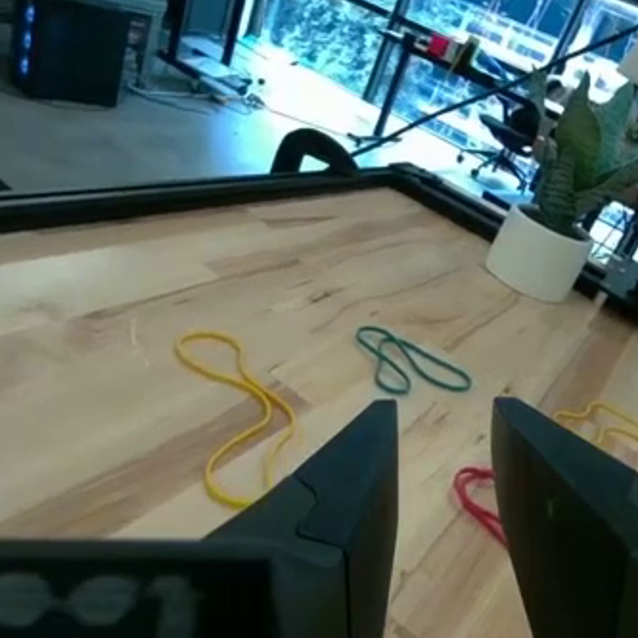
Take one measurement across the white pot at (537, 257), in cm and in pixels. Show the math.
Actual size ≈ 9.6 cm
Edge pixels: (495, 240), (579, 273)
Size in pixels = sqrt((579 - 495)^2 + (273 - 240)^2) = 90 px
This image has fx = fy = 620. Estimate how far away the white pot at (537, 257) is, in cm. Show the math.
Depth = focal length * actual size / size in pixels = 620 * 9.6 / 90 = 66.1 cm
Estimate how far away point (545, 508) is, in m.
0.081
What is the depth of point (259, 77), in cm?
419.8
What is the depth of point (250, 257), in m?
0.493
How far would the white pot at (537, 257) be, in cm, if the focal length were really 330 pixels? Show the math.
Depth = focal length * actual size / size in pixels = 330 * 9.6 / 90 = 35.2 cm
